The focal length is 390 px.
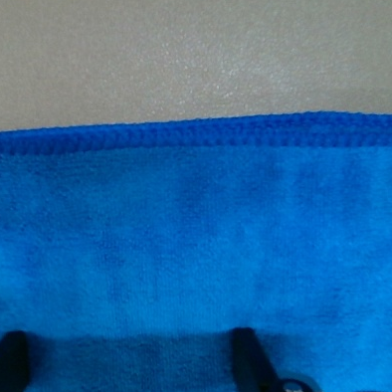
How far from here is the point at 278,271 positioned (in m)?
0.143

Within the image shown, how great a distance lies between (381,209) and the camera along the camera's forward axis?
14.1 cm

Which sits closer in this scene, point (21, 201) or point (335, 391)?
point (21, 201)

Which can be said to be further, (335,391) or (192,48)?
(335,391)

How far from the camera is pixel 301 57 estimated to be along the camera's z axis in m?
0.132

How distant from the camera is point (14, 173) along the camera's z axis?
12.5 centimetres

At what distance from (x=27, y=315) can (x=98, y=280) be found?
3.0 cm

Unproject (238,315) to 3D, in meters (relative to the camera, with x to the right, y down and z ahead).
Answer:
(0.015, 0.044, 0.145)

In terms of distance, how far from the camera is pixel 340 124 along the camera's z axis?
0.136m

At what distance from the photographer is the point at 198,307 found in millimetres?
142

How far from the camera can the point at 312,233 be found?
0.141m

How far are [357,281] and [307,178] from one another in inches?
1.72

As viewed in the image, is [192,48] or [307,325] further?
[307,325]

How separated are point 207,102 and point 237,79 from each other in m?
0.012

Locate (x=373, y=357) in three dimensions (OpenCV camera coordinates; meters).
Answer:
(0.067, 0.062, 0.153)

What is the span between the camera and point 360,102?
13.7 centimetres

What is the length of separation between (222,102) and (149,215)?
46mm

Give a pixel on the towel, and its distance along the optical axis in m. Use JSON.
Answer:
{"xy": [153, 228], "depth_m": 0.134}
